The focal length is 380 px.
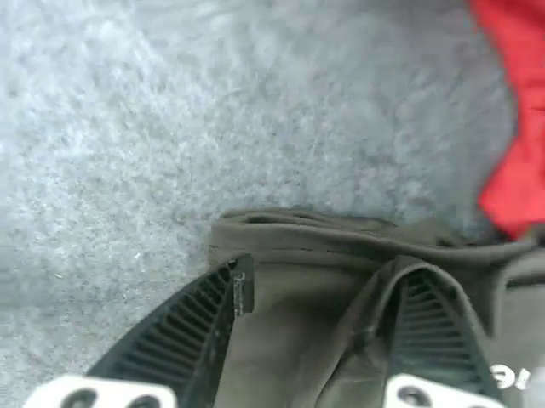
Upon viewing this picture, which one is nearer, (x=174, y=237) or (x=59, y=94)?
(x=59, y=94)

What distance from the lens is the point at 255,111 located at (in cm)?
15.4

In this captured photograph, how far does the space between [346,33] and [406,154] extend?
5.5cm

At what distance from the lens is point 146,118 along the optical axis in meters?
0.151

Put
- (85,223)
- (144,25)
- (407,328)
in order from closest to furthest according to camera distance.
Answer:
(407,328), (144,25), (85,223)

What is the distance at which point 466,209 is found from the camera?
0.574 ft

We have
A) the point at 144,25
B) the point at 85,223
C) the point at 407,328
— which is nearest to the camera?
the point at 407,328

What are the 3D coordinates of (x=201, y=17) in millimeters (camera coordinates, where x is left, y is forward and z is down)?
(29, 141, -69)

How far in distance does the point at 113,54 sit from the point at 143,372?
4.54 inches

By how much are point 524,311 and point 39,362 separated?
220 millimetres

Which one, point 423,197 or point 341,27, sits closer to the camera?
point 341,27

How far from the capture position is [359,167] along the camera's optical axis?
0.540ft

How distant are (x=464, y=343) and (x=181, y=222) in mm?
118

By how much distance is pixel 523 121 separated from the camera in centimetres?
15.9

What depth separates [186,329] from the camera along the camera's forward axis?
0.312 ft

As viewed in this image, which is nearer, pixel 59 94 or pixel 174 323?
pixel 174 323

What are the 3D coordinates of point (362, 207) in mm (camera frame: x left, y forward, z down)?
(-36, 170, 2)

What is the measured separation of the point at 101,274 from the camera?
17.1 centimetres

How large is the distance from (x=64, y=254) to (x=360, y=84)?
14.4 centimetres

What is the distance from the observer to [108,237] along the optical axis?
0.166 m

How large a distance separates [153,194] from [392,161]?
0.102 meters

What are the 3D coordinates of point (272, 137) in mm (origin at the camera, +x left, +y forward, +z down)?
(3, 158, -28)

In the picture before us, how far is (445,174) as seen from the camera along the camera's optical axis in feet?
0.554
